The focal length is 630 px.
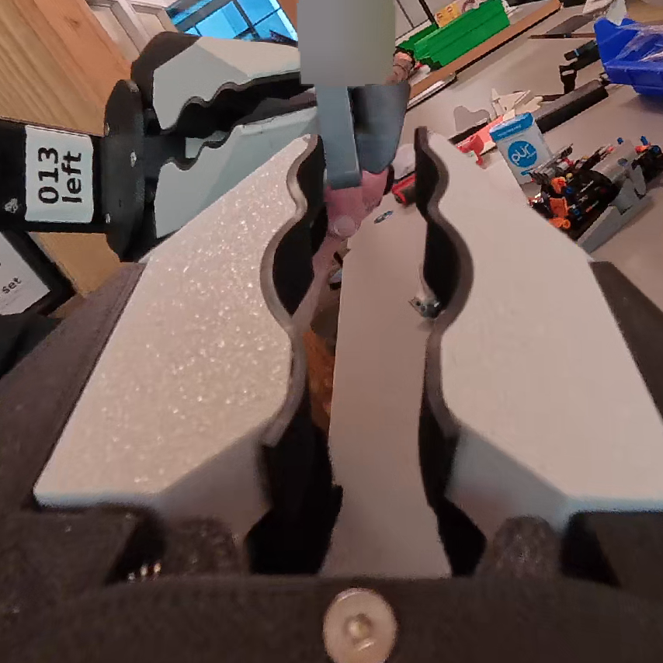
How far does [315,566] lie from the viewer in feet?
1.37

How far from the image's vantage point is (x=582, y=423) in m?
0.07

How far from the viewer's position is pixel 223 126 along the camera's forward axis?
0.22 meters

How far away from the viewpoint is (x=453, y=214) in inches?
3.96

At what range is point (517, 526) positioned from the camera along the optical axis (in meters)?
0.07

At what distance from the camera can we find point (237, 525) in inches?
3.10
